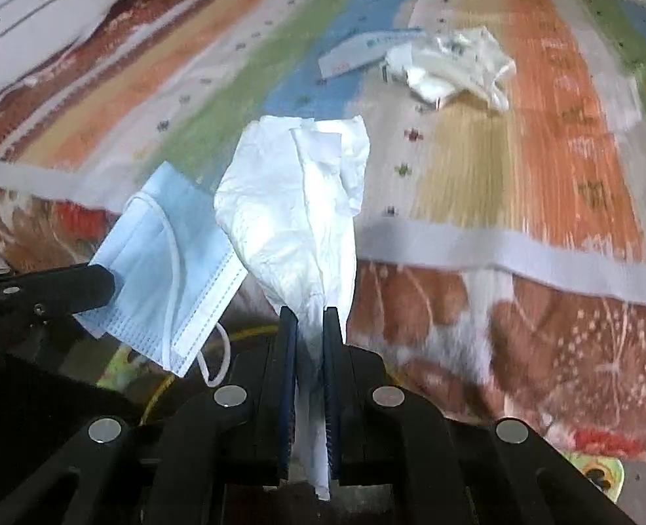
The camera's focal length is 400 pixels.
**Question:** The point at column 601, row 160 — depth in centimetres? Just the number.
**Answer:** 33.0

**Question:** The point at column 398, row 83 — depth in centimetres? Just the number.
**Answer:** 45.3

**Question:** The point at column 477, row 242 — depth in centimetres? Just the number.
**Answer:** 29.1

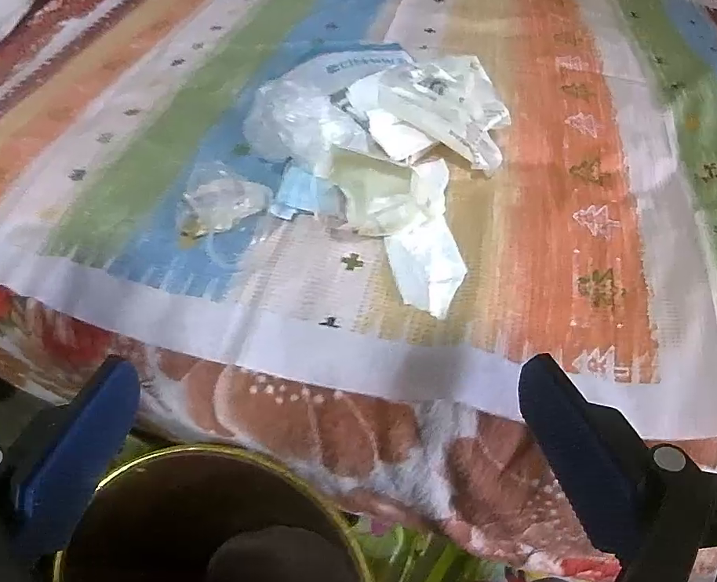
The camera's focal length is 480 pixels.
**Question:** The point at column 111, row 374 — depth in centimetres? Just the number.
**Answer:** 10.0

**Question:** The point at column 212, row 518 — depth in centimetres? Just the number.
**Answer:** 44.4

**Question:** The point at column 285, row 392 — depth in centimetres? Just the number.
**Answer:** 30.9

